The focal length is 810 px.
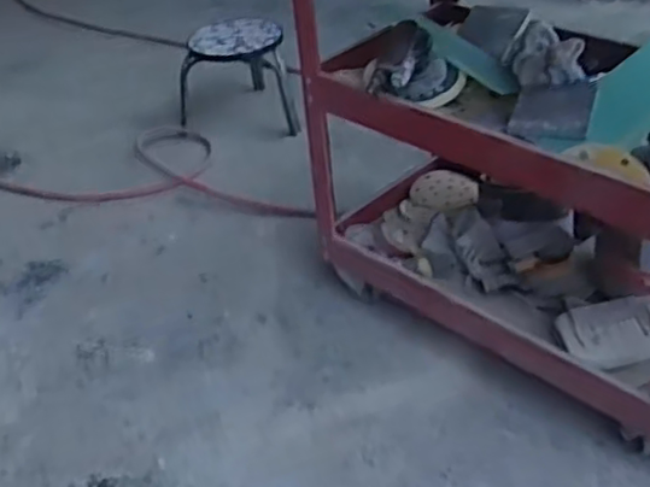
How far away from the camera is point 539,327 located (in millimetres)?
1253

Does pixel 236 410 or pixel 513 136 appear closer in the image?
pixel 513 136

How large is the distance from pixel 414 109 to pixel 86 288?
732 mm

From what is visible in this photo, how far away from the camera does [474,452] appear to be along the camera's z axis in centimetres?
114.0

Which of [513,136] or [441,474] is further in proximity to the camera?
[441,474]

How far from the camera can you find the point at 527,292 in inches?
49.15

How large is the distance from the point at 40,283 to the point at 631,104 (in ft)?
3.452

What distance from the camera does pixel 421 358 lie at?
1.280 m

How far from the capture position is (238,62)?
1846mm

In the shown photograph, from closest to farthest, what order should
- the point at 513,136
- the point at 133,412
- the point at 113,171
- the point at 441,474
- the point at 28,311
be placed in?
the point at 513,136
the point at 441,474
the point at 133,412
the point at 28,311
the point at 113,171

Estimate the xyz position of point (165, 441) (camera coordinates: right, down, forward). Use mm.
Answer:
(-236, 293, 1195)

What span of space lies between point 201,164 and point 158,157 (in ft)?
0.356

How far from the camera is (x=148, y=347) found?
4.441 feet

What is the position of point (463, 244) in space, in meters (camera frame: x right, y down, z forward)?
(0.216, 0.000, 1.284)

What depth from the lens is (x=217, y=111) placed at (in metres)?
1.874

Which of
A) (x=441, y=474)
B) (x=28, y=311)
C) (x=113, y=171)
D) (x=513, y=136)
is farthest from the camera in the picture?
(x=113, y=171)

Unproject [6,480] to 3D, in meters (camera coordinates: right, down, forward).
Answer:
(-0.466, 0.347, 1.169)

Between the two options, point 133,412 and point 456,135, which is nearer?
point 456,135

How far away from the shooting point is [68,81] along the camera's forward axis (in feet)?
7.308

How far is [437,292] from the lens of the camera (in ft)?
4.007

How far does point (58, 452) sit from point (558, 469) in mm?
720

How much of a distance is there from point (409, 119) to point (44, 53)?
1752mm

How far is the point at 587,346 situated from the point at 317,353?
1.380ft
